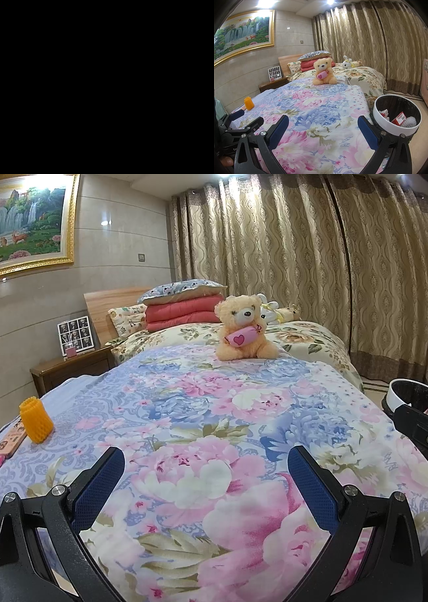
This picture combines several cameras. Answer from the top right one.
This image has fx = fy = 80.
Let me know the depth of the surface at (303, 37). Looks like 187.6 cm.
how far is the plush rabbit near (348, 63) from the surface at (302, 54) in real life About 128.1 cm, straight-line.
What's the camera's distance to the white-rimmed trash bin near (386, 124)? Close to 14.9 cm.
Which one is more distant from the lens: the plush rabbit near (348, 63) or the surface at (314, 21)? The more distant is the surface at (314, 21).
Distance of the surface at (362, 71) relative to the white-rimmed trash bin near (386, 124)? They're about 80.6 cm apart.
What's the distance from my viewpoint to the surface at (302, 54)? Estimated at 188.1 cm.
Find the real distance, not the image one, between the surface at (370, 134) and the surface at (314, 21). Just about 285.5 cm.
